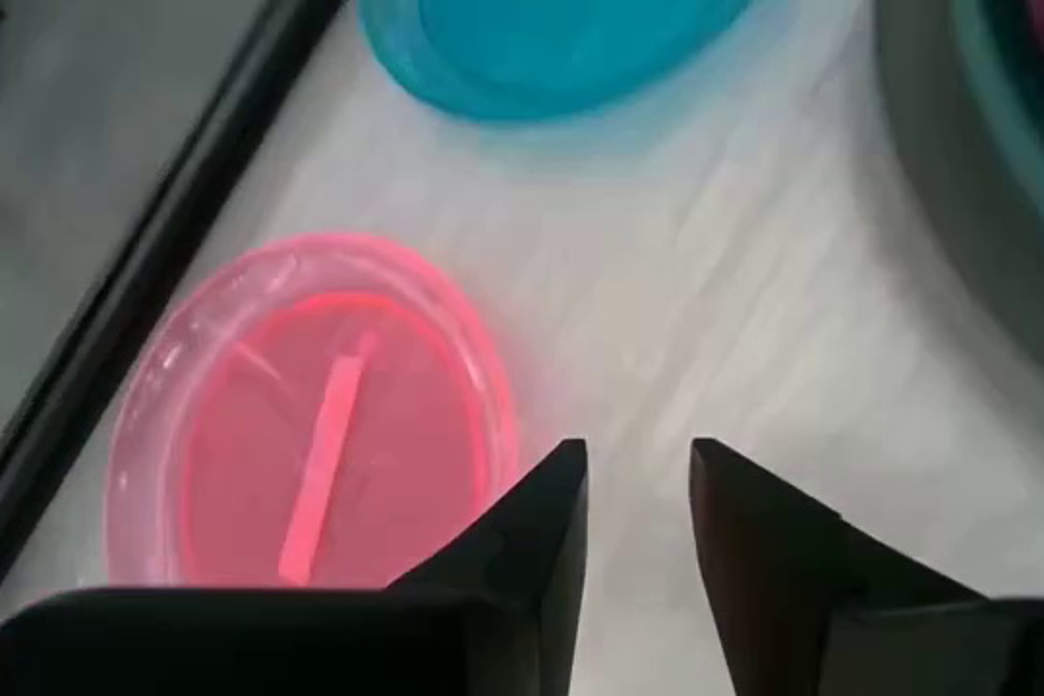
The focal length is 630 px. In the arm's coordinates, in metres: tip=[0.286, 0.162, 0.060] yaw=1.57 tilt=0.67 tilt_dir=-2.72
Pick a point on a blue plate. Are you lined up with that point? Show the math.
Blue plate: pixel (532, 47)
Spot straight below the gripper: (693, 482)
Error right in the picture ≈ -0.046 m
Error up in the picture ≈ 0.148 m
Picture right, in the arm's axes = (cos(yaw), sin(yaw)) = (cos(1.57), sin(1.57)) = (0.001, 1.000)
Picture up, in the arm's axes = (-sin(yaw), cos(yaw)) = (-1.000, 0.001)
Move = error right × picture right + error up × picture up = -0.046 × (0.001, 1.000) + 0.148 × (-1.000, 0.001) = (-0.148, -0.046) m
New position = tip + move = (0.286, 0.162) + (-0.148, -0.046) = (0.138, 0.116) m
Distance to move = √((-0.148)² + (-0.046)²) = 0.155 m
Lined up (within 0.02 m)? 0.155 ≥ 0.02, so no
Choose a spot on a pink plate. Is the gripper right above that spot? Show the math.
Pink plate: pixel (312, 435)
Spot straight below the gripper: (693, 482)
Error right in the picture ≈ -0.126 m
Error up in the picture ≈ 0.018 m
Picture right, in the arm's axes = (cos(yaw), sin(yaw)) = (cos(1.57), sin(1.57)) = (0.001, 1.000)
Picture up, in the arm's axes = (-sin(yaw), cos(yaw)) = (-1.000, 0.001)
Move = error right × picture right + error up × picture up = -0.126 × (0.001, 1.000) + 0.018 × (-1.000, 0.001) = (-0.018, -0.126) m
New position = tip + move = (0.286, 0.162) + (-0.018, -0.126) = (0.268, 0.036) m
Distance to move = √((-0.018)² + (-0.126)²) = 0.127 m
Lined up (within 0.02 m)? 0.127 ≥ 0.02, so no
